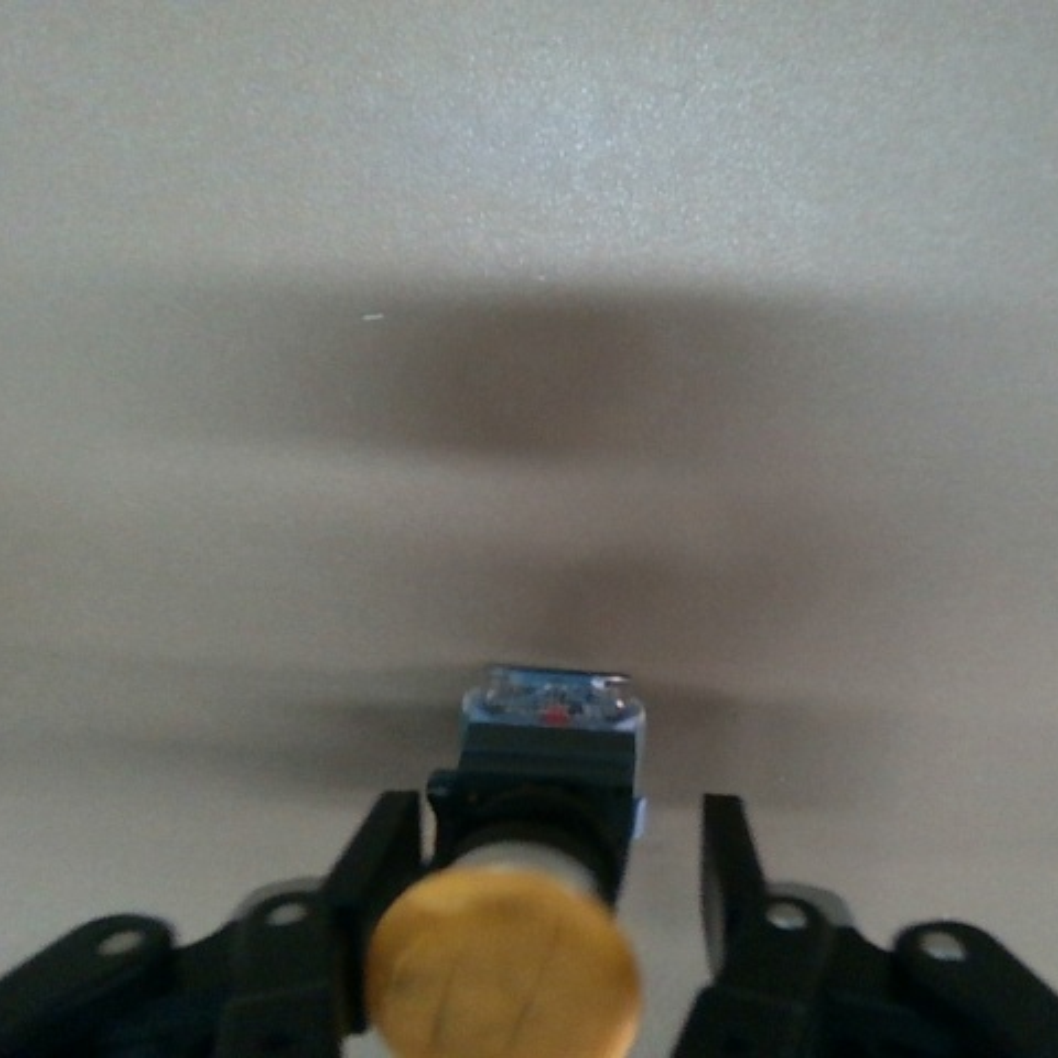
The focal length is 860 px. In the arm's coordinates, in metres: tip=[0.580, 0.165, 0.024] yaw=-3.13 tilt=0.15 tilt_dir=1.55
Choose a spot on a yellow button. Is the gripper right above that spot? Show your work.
Yellow button: pixel (503, 966)
Spot straight below the gripper: (573, 762)
Error right in the picture ≈ -0.005 m
Error up in the picture ≈ 0.019 m (measured in the arm's xy plane; from this camera angle, the point appears below the landing spot)
Picture right, in the arm's axes = (cos(yaw), sin(yaw)) = (cos(-3.13), sin(-3.13)) = (-1.000, -0.012)
Picture up, in the arm's axes = (-sin(yaw), cos(yaw)) = (0.012, -1.000)
Move = error right × picture right + error up × picture up = -0.005 × (-1.000, -0.012) + 0.019 × (0.012, -1.000) = (0.005, -0.019) m
Target = tip + move = (0.580, 0.165) + (0.005, -0.019) = (0.585, 0.146) m
Distance to move = √(0.005² + (-0.019)²) = 0.01965 m
Lined up (within 0.02 m)? 0.01965 < 0.02, so yes
